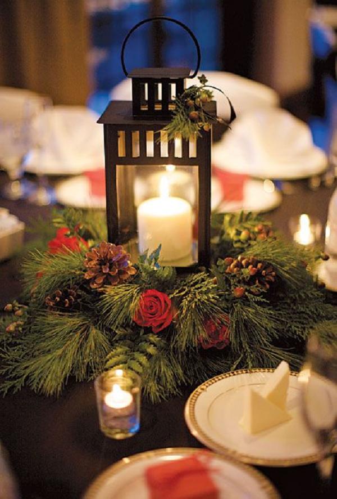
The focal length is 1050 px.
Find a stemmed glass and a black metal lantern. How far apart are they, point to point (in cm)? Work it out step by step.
Stemmed glass: at (38, 145), depth ~ 200.0 cm
Black metal lantern: at (157, 170), depth ~ 143.9 cm
Gap across the image ~ 24.8 cm
Depth gap = 200.0 - 143.9 = 56.1 cm
Total distance = sqrt(gap across the image**2 + depth gap**2) = sqrt(24.8**2 + 56.1**2) = 61.3 cm
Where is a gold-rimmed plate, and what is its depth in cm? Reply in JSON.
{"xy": [230, 435], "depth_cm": 122.3}
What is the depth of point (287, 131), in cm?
209.6
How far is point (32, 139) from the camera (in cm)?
196.0
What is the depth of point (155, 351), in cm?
134.3
